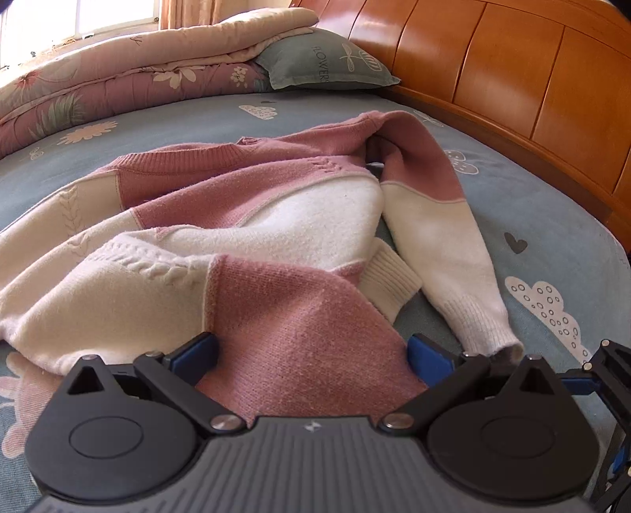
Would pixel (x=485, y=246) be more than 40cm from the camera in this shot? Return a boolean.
false
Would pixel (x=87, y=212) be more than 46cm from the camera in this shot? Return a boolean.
false
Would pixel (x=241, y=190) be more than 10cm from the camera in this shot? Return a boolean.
true
